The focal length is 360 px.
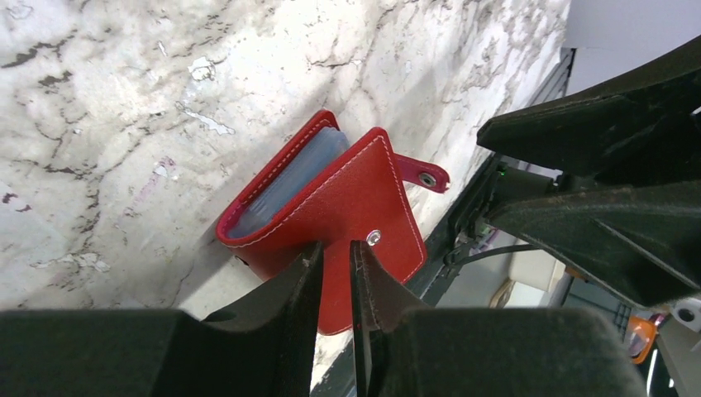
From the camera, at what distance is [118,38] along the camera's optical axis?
9.4cm

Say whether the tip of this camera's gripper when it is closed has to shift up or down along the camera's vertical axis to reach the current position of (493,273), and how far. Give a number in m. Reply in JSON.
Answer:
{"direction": "down", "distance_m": 0.106}

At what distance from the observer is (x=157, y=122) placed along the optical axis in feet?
0.36

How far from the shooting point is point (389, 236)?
0.18 m

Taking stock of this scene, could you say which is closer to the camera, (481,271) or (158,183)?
(158,183)

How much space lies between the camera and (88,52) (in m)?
0.09

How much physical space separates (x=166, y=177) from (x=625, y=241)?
17.2 centimetres

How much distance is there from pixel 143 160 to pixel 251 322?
0.07 metres

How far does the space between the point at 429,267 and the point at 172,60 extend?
11.79 inches

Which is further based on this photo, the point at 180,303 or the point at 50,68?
the point at 180,303

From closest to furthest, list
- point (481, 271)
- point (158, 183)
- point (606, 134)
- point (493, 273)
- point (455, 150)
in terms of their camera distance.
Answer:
point (158, 183) < point (606, 134) < point (455, 150) < point (481, 271) < point (493, 273)

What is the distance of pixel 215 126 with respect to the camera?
124 mm

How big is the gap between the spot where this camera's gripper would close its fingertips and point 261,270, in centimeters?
3.1

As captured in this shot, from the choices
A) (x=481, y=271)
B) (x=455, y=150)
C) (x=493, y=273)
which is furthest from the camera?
(x=493, y=273)

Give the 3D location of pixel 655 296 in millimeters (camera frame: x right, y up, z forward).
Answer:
(127, -39, 149)

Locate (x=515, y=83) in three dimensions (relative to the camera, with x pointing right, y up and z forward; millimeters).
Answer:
(178, 132, 393)

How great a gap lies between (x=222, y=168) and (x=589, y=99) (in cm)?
15.8

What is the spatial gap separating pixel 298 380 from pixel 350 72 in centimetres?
13.8

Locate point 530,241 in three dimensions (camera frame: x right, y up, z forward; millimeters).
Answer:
(74, -16, 150)

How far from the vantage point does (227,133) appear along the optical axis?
0.423ft

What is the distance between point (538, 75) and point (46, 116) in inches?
20.06

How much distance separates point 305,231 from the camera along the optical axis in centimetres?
14.1

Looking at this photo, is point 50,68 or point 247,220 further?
point 247,220

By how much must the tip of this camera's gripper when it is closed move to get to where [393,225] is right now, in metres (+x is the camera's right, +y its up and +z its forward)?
(0.027, 0.008, 0.028)

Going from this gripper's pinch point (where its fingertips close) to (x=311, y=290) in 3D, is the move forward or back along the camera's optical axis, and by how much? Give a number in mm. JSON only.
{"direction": "back", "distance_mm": 52}

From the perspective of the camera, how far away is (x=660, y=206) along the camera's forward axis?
122 millimetres

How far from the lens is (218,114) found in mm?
124
